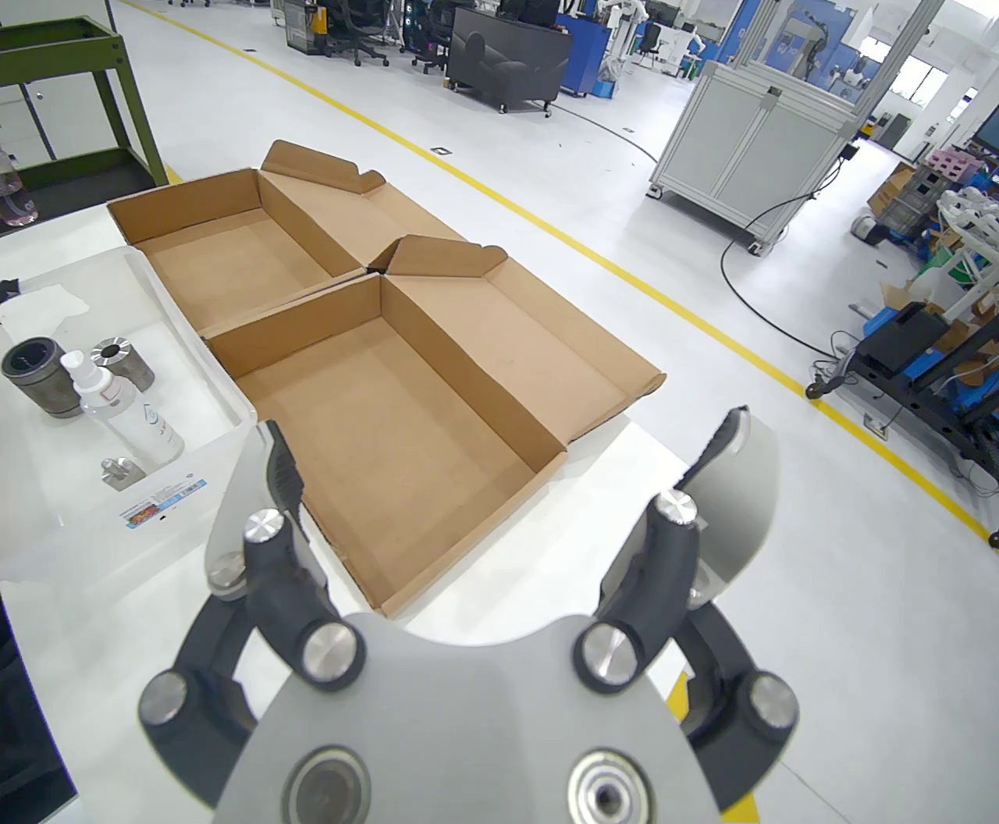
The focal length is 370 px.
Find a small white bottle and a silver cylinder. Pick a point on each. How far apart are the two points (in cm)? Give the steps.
Small white bottle: pixel (112, 399), depth ≈ 28.3 cm
Silver cylinder: pixel (115, 353), depth ≈ 37.2 cm
Gap across the image ≈ 10.3 cm
Depth gap = 37.2 - 28.3 = 8.9 cm
Distance = sqrt(gap across the image^2 + depth gap^2) = sqrt(10.3^2 + 8.9^2) = 13.6 cm
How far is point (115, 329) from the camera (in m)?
0.423
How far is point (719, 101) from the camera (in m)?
2.200
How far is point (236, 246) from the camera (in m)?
0.554
